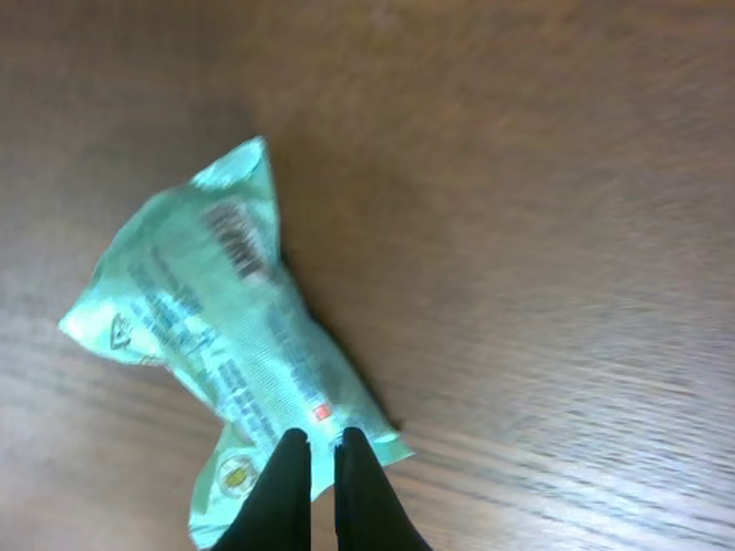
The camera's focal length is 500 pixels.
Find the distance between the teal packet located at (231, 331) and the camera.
approximately 13.3 centimetres
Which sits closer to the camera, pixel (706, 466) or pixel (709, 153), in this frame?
pixel (709, 153)
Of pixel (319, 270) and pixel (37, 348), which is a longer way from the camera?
pixel (37, 348)
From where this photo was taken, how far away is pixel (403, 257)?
approximately 17.4 centimetres
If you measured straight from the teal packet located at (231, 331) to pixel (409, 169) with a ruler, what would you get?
approximately 7.8 centimetres
